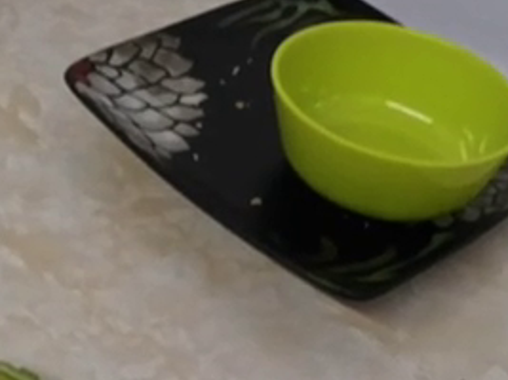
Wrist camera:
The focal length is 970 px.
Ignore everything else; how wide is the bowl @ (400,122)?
~10.3cm
